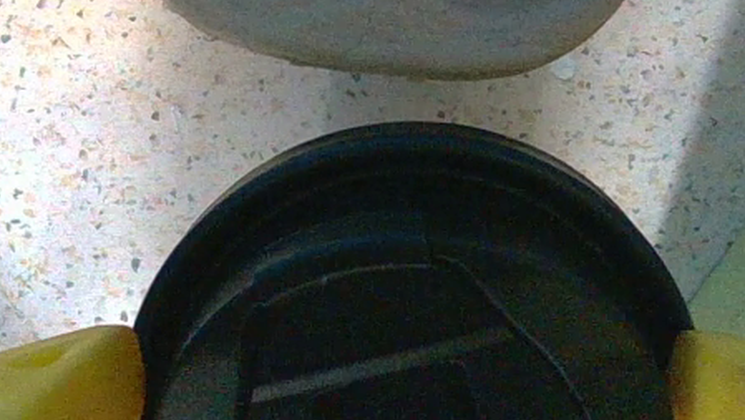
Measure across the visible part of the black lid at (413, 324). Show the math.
Actual size ≈ 8.1 cm
Opposite edges: (136, 324), (689, 324)
Size in pixels = 689 - 136 = 553 px
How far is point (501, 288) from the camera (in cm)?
8.2
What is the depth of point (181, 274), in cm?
9.4
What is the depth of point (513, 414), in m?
0.086
